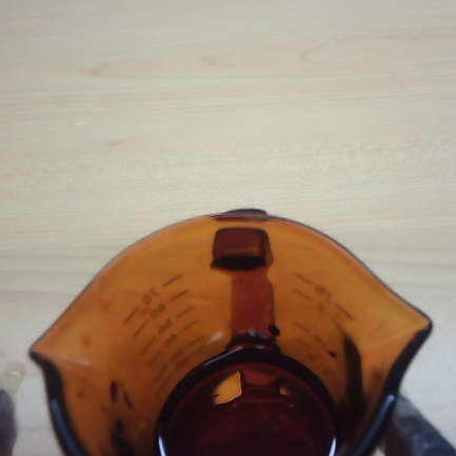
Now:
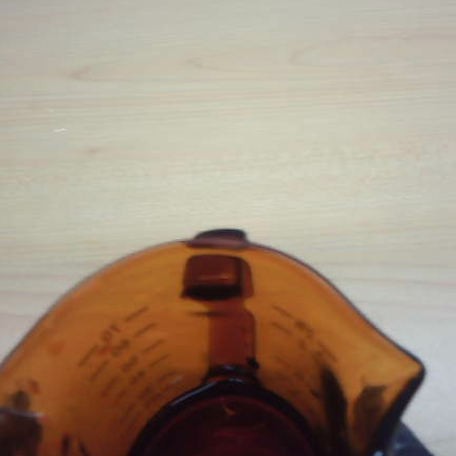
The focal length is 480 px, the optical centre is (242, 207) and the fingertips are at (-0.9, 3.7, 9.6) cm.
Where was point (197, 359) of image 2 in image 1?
[222, 326]
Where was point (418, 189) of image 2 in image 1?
[424, 180]
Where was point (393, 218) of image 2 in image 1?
[400, 206]
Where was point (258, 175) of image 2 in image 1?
[272, 166]
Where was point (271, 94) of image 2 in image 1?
[282, 90]
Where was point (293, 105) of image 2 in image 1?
[304, 100]
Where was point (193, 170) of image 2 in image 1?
[209, 161]
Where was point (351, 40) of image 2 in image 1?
[358, 40]
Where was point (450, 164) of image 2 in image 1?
[454, 156]
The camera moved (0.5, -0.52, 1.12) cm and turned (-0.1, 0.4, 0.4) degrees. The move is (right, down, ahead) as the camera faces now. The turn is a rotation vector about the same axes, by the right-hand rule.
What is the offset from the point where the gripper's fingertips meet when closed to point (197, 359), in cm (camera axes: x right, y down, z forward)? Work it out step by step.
Match in image 1: (222, 326)
Lens distortion: small
Corrected for the turn = (222, 326) rotated by (0.1, -0.4, -0.4) degrees = (219, 325)
Parallax in y = 325 - 359 = -34 px
Pixels from centre = 325 - 207 = 118 px
Depth = (focal length × move down - pixels from centre × move ahead) / parallax = (480 × (-0.52) - 118 × 1.12) / (-34) = (-249.6 - 132.16) / (-34) = -381.76 / (-34) = 11.2 cm
Right of the camera = (x - centre x) × depth / focal length = (197 - 242) × 11.2 / 480 = -1.0 cm
Down from the camera = (y - centre y) × depth / focal length = (359 - 207) × 11.2 / 480 = 3.5 cm
From the fingertips = (right, down, depth) - fingertips = (-1.0, 3.5, 11.2) - (-0.9, 3.7, 9.6) = (-0.1, -0.2, 1.6) cm
Would the fingertips close on that exact spot? maybe
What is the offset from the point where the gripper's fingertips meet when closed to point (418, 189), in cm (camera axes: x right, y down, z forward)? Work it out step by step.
Match in image 1: (424, 180)
Lens distortion: small
Corrected for the turn = (424, 180) rotated by (0.1, -0.4, -0.4) degrees = (420, 178)
Parallax in y = 178 - 189 = -11 px
Pixels from centre = 178 - 207 = -29 px
Depth = (focal length × move down - pixels from centre × move ahead) / parallax = (480 × (-0.52) - (-29) × 1.12) / (-11) = (-249.6 - (-32.48)) / (-11) = -217.12 / (-11) = 19.7 cm
Right of the camera = (x - centre x) × depth / focal length = (418 - 242) × 19.7 / 480 = 7.2 cm
Down from the camera = (y - centre y) × depth / focal length = (189 - 207) × 19.7 / 480 = -0.7 cm
From the fingertips = (right, down, depth) - fingertips = (7.2, -0.7, 19.7) - (-0.9, 3.7, 9.6) = (8.1, -4.4, 10.1) cm
Would the fingertips close on that exact spot? no
